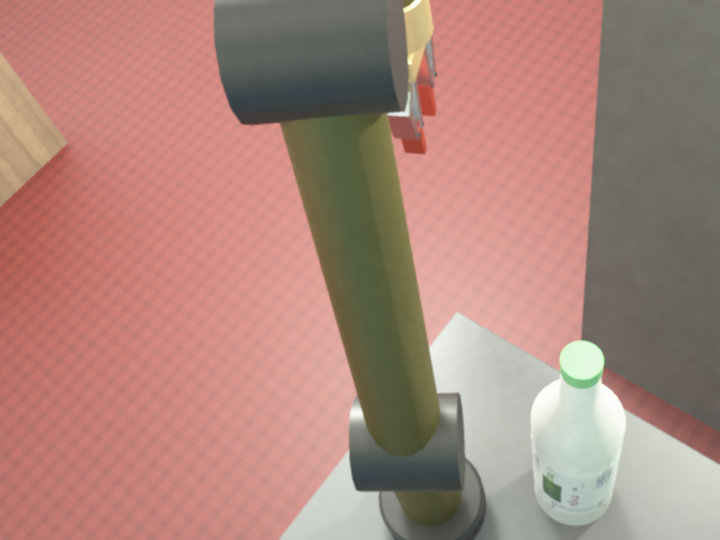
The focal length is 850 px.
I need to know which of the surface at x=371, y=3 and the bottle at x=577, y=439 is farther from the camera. bottle at x=577, y=439
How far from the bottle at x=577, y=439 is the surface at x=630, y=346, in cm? 89.1
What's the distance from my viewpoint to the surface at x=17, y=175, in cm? 215.4
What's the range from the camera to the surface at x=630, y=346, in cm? 150.6
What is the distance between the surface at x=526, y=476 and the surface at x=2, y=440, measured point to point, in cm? 132.3
